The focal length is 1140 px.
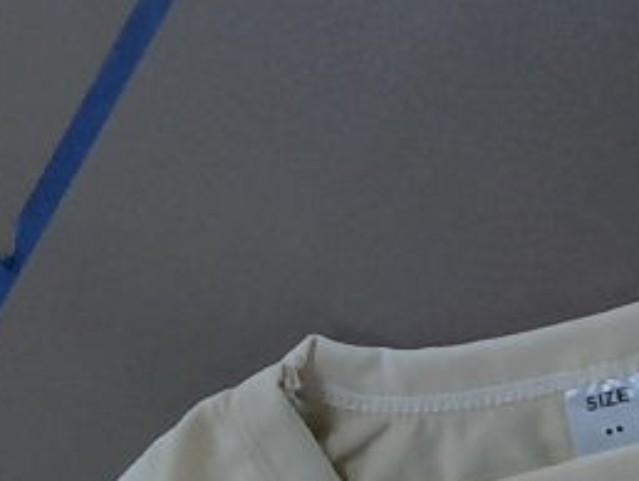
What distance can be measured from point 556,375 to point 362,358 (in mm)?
50

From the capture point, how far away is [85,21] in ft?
1.116

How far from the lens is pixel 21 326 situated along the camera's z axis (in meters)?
0.338

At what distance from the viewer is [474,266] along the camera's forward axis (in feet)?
0.902

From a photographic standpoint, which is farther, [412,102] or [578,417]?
[412,102]

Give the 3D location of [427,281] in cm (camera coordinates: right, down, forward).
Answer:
(2.6, 1.0, 28.0)

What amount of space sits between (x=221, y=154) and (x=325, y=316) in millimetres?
54

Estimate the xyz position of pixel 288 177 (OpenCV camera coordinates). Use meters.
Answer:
(-0.008, -0.016, 0.303)

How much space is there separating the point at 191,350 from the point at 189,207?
39 mm

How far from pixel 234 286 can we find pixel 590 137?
0.101 metres

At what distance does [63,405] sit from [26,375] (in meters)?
0.015

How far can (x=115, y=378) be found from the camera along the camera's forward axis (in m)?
0.321

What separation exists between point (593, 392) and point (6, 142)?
0.618 ft

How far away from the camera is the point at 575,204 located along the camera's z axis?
0.869ft

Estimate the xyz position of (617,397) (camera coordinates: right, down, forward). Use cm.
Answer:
(6.8, 3.6, 25.4)

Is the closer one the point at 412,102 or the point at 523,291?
the point at 523,291

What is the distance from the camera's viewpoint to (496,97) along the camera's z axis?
0.278 metres

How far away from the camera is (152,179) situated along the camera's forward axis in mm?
323

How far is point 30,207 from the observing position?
34.2 centimetres

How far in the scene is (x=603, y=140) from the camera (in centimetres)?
26.4
